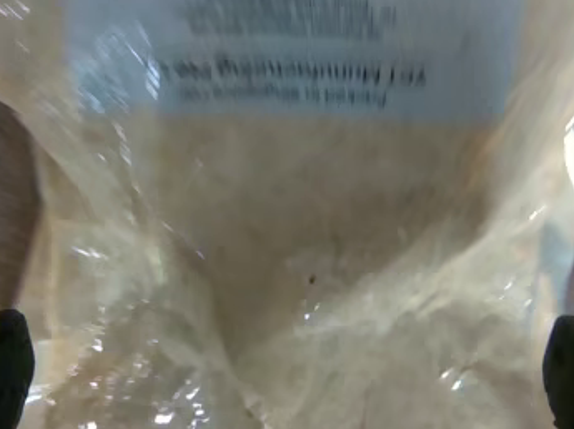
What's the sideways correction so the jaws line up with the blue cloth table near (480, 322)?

Not in frame

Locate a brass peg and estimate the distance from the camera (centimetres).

Can't see any brass peg

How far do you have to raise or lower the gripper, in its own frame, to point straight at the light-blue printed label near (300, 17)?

4.8 centimetres up

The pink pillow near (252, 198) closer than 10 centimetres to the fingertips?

No pink pillow in this image

